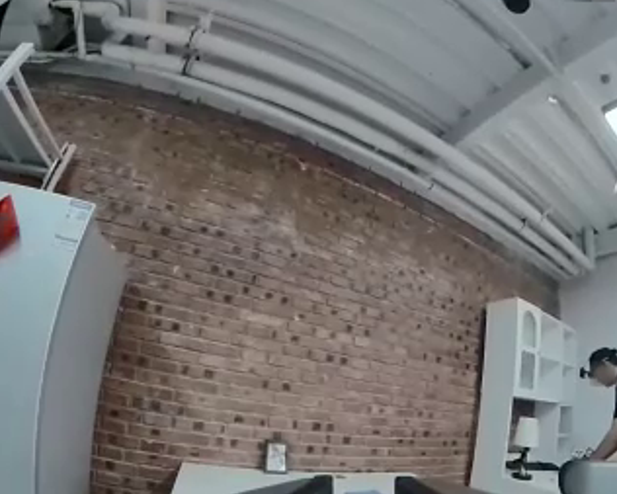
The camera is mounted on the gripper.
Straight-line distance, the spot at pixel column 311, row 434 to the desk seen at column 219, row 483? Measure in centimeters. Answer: approximately 49.7 centimeters
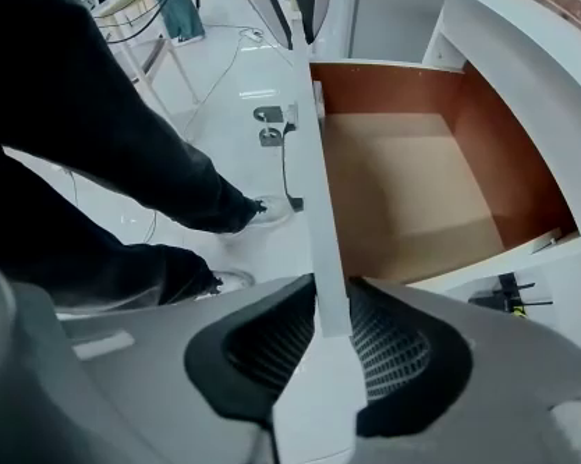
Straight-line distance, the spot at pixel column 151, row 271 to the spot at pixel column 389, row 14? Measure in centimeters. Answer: approximately 92.0 centimeters
